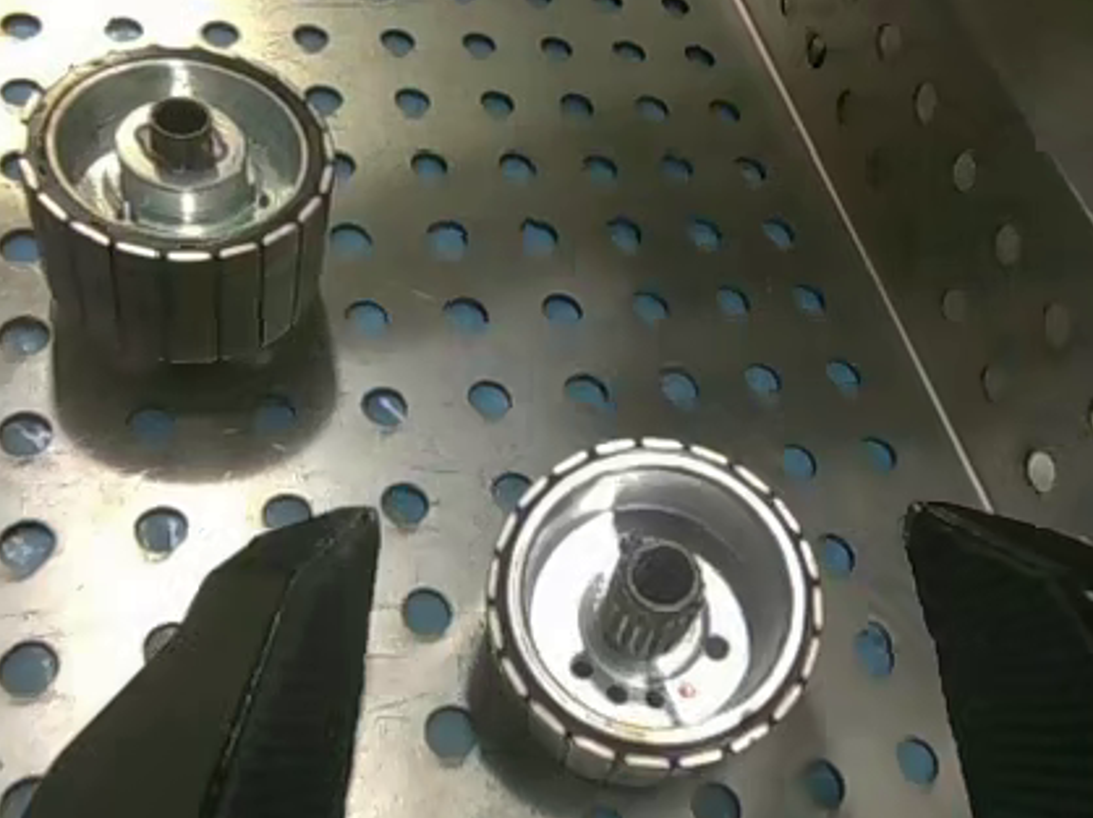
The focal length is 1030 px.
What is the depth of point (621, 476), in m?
0.122
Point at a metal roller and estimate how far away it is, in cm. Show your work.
Position in the image: (176, 168)
Opposite edges: (179, 50), (179, 361)
Size in pixels = 361 − 50 = 311 px
Actual size ≈ 4.0 cm
Depth = focal length × actual size / size in pixels = 1030 × 4.0 / 311 = 13.2 cm
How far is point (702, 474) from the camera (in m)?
0.122
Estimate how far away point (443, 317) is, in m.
0.154
